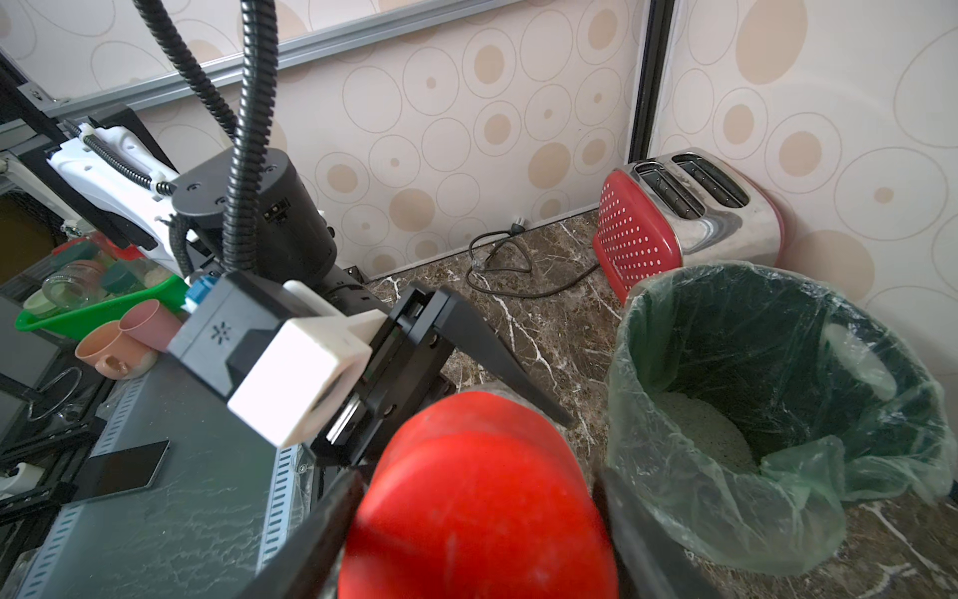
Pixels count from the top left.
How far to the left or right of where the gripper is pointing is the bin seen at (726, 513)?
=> right: 15 centimeters
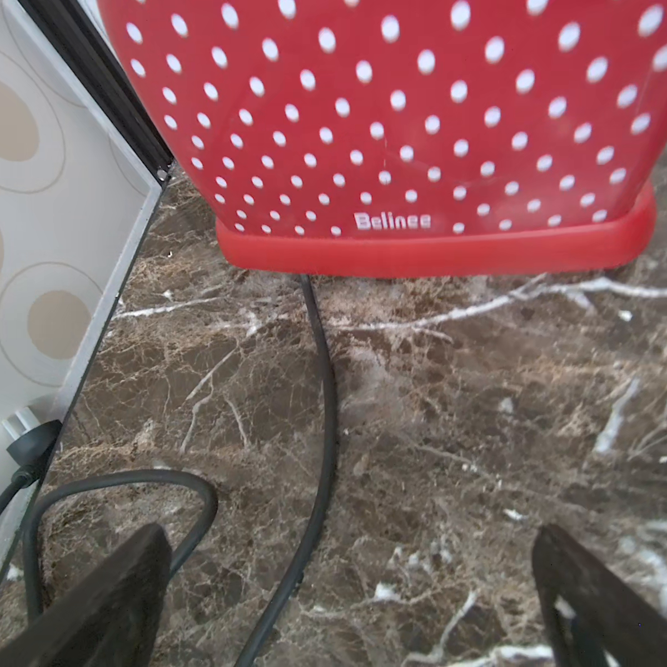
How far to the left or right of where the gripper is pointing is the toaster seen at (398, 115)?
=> right: 2 centimeters
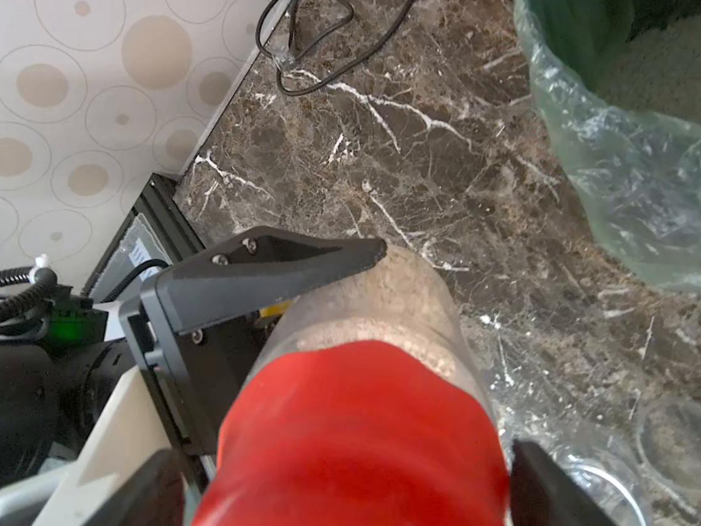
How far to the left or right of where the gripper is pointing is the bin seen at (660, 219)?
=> right: 13 centimeters
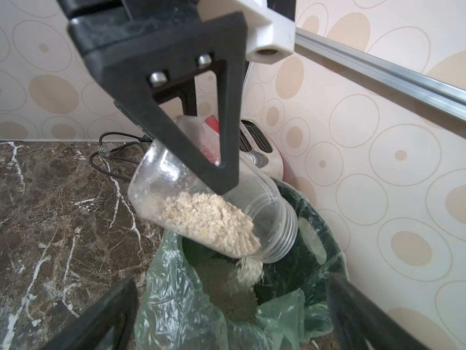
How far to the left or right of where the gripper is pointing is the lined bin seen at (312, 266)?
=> right: 11 centimeters
